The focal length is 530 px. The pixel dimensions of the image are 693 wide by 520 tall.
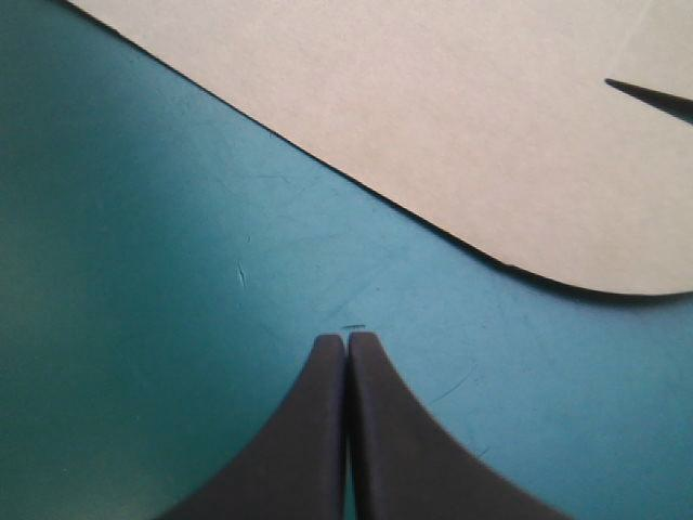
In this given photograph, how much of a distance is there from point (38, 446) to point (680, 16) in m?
0.341

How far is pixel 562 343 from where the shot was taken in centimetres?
21.3

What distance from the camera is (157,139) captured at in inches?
9.85

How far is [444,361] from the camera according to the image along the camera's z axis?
212 millimetres

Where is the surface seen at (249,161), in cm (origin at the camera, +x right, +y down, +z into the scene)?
(-4.2, -3.3, 24.4)

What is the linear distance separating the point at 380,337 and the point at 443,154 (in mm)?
87

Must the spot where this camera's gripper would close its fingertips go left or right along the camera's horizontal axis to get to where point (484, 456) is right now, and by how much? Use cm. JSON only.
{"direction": "right", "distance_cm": 5.1}

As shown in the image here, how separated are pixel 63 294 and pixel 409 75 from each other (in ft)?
0.599

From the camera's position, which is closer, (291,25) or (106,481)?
(106,481)

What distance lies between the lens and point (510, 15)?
265 mm

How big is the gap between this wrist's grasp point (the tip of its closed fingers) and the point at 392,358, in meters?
0.097

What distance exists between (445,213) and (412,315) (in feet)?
0.154

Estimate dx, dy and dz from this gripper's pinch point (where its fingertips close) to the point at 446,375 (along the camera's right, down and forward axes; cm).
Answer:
(3.9, 2.4, 9.0)

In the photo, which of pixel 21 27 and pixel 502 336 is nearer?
pixel 502 336

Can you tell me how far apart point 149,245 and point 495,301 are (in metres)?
0.148

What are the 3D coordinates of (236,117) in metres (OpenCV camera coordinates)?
(-0.050, -0.055, 0.252)

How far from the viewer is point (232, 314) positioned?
0.222 meters

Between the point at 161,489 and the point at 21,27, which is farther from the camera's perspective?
the point at 21,27

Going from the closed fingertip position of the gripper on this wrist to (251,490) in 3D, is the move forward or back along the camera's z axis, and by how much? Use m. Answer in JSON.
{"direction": "back", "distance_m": 0.056}

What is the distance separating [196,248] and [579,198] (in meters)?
0.166

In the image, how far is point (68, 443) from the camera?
0.208 meters

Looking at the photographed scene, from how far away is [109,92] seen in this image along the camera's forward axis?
0.260 meters

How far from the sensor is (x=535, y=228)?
228 millimetres

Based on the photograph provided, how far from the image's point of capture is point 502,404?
20.6 centimetres

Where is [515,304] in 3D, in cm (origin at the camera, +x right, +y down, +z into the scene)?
(7.1, 2.9, 21.8)
